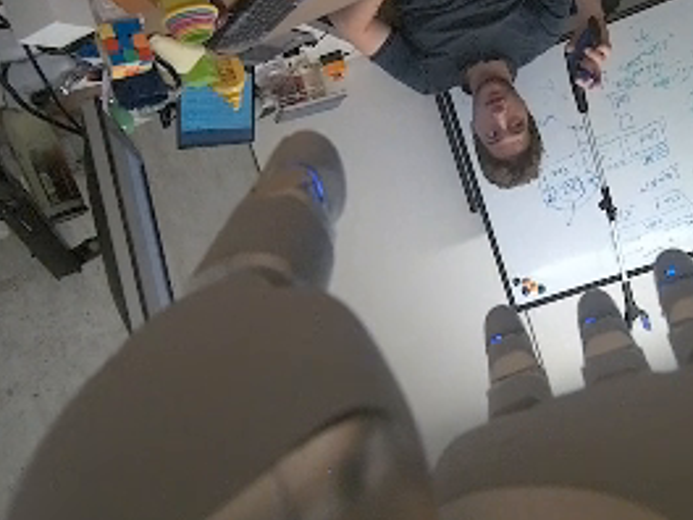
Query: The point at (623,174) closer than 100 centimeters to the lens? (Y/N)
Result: N
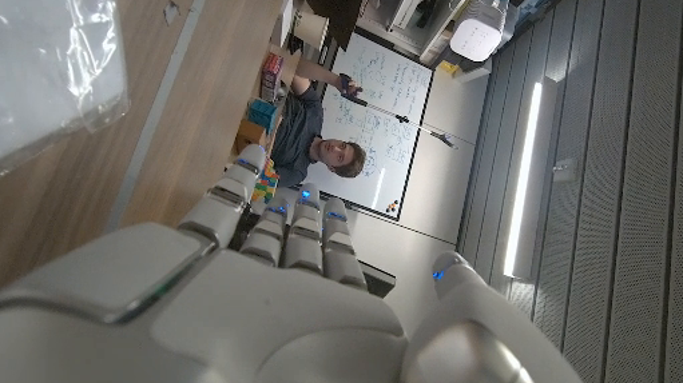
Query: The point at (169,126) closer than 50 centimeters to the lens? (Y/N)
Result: Y
